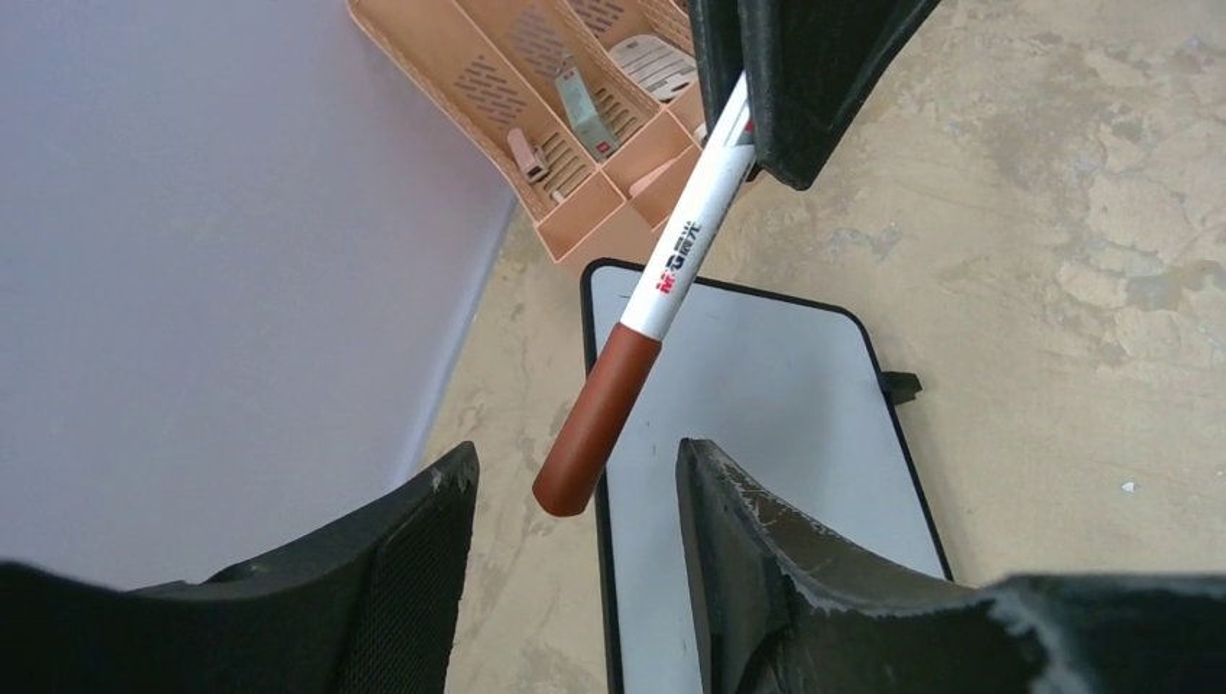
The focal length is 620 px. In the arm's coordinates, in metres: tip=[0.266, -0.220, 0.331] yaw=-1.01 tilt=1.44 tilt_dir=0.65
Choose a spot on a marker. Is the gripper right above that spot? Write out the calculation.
Marker: at (584, 441)
Going straight down, the gripper lands at: (902, 633)
Gap right in the image ≈ 0.012 m (measured parallel to the ground, though from here the point appears left of the landing spot)
Gap up in the image ≈ -0.006 m (measured parallel to the ground, though from here the point appears above the landing spot)
Image right, in the arm's axes = (cos(yaw), sin(yaw)) = (cos(-1.01), sin(-1.01)) = (0.532, -0.847)
Image up, in the arm's axes = (-sin(yaw), cos(yaw)) = (0.847, 0.532)
Move = gap right · image right + gap up · image up = 0.012 · (0.532, -0.847) + (-0.006) · (0.847, 0.532) = (0.001, -0.013) m
New position = tip + move = (0.266, -0.220) + (0.001, -0.013) = (0.267, -0.233) m
Length of the move = √(0.001² + (-0.013)²) = 0.013 m
Lined up (within 0.02 m)? 0.013 < 0.02, so yes
